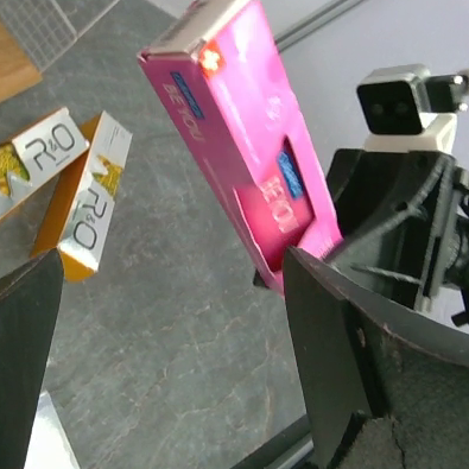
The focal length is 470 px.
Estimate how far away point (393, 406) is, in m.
0.074
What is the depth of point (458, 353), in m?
0.068
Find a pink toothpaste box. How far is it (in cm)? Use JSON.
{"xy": [213, 69], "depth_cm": 16.6}
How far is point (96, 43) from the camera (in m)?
0.626
